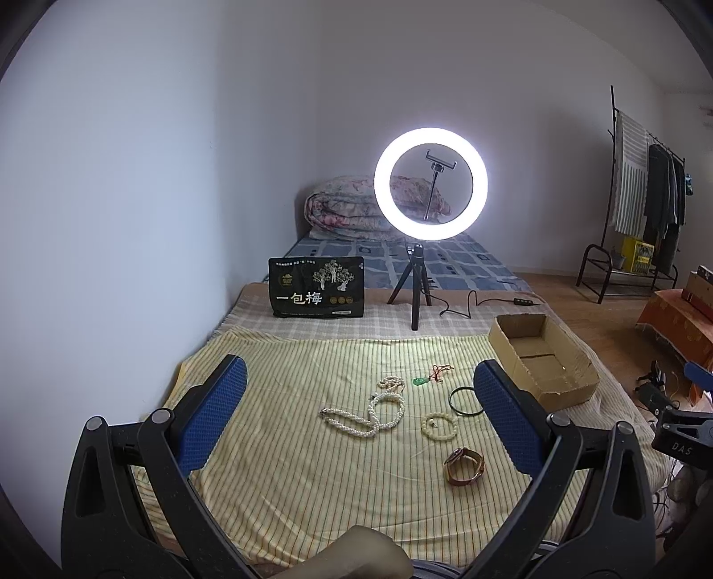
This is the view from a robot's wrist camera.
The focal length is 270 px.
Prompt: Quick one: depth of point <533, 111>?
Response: 1.41 m

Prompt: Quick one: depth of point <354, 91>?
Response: 1.48 m

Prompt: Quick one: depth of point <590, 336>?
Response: 1.08 m

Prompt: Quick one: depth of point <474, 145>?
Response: 1.58 m

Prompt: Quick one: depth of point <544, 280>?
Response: 1.78 m

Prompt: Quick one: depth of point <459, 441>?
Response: 0.35 m

